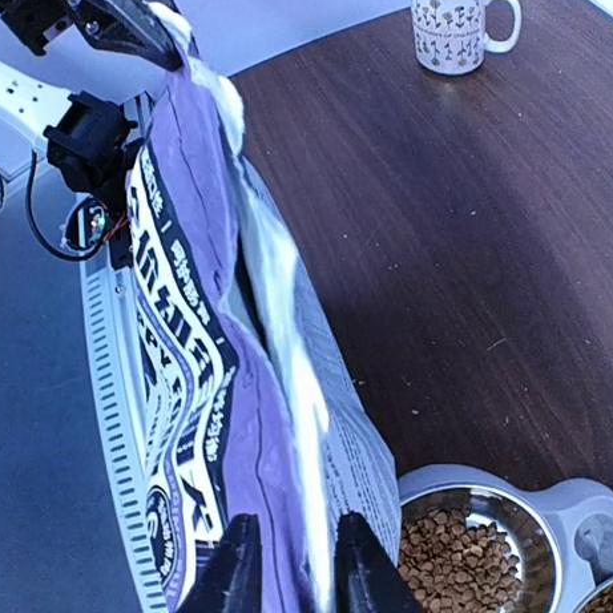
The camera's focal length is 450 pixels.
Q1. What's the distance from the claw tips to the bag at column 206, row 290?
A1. approx. 3.5 in

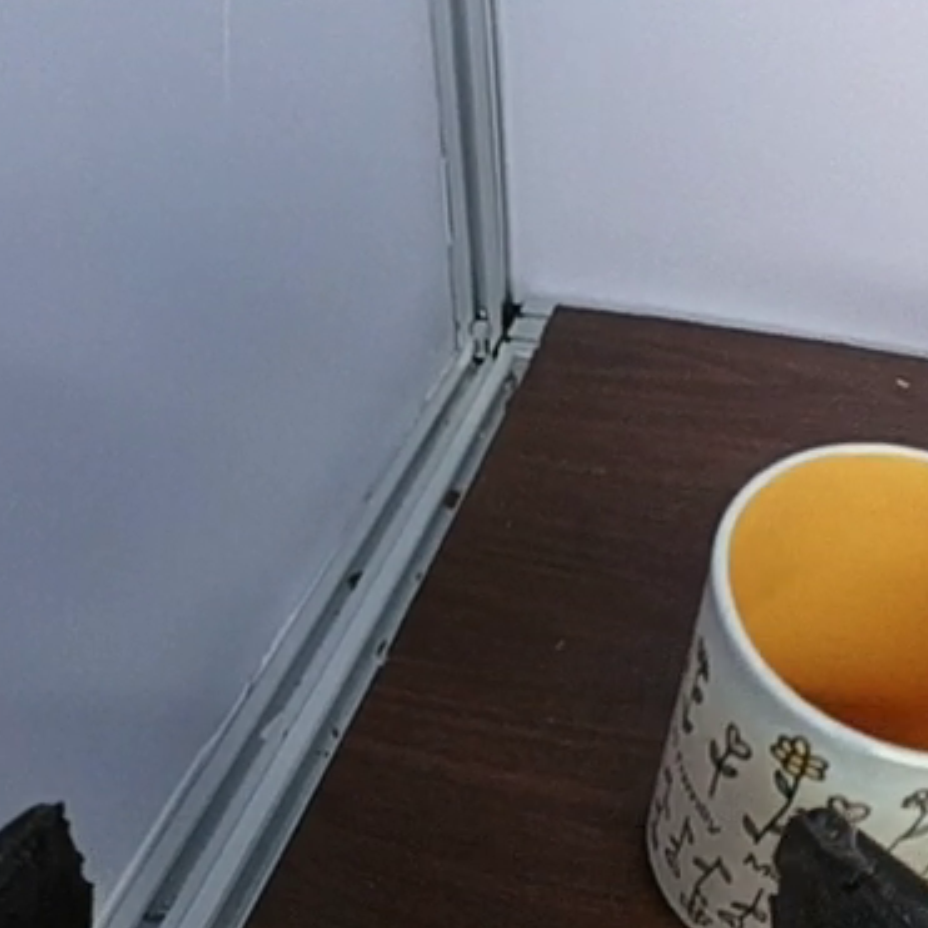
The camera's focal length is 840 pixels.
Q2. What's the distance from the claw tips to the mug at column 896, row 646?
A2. approx. 6.2 in

